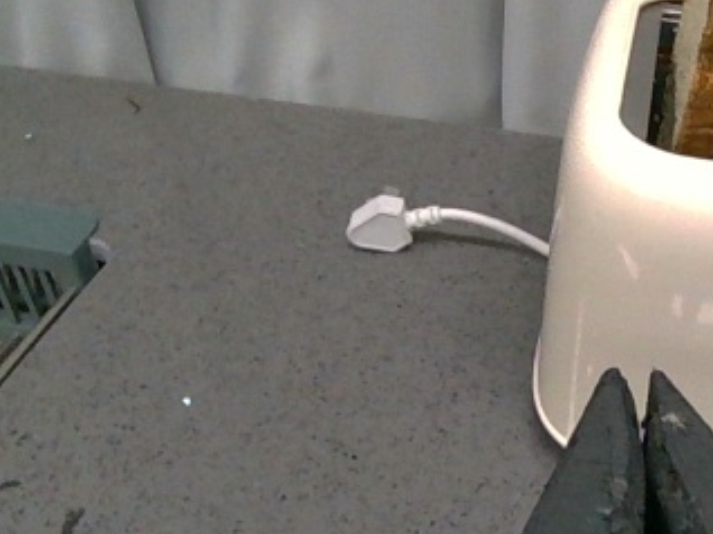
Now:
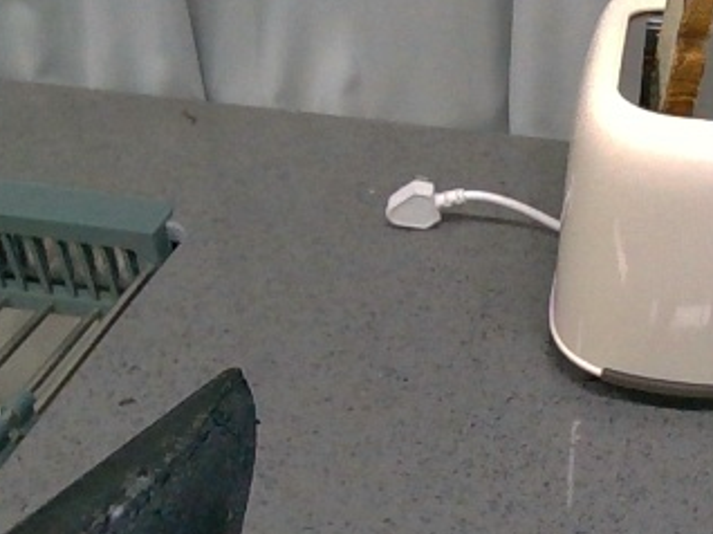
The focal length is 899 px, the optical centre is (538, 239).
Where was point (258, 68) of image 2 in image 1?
[214, 47]
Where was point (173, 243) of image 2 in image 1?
[98, 264]
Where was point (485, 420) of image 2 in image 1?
[448, 517]
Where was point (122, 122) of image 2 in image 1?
[56, 109]
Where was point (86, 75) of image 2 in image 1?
[19, 50]
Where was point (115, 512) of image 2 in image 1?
on the gripper
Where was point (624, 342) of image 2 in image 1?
hidden
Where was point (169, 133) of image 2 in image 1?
[109, 124]
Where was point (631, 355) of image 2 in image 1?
hidden
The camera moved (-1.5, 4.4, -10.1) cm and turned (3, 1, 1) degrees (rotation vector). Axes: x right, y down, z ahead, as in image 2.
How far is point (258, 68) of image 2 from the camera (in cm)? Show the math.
Same point in image 1: (214, 47)
Lens distortion: small
Without the rotation = (214, 47) rotated by (-3, -1, -1) degrees = (196, 100)
Shift in x = 196 - 258 = -62 px
Pixels from centre = 196 - 538 = -342 px
Depth = (focal length × move right - pixels from centre × move ahead) / shift = (899 × (-1.5) - (-342) × (-10.1)) / (-62) = (-1348.5 - 3454.2) / (-62) = -4802.7 / (-62) = 77.5 cm
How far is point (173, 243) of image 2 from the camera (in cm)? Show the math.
Same point in image 1: (98, 264)
Lens distortion: small
Without the rotation = (98, 264) rotated by (-3, -1, -1) degrees = (78, 320)
Shift in x = 78 - 173 = -95 px
Pixels from centre = 78 - 538 = -460 px
Depth = (focal length × move right - pixels from centre × move ahead) / shift = (899 × (-1.5) - (-460) × (-10.1)) / (-95) = (-1348.5 - 4646) / (-95) = -5994.5 / (-95) = 63.1 cm
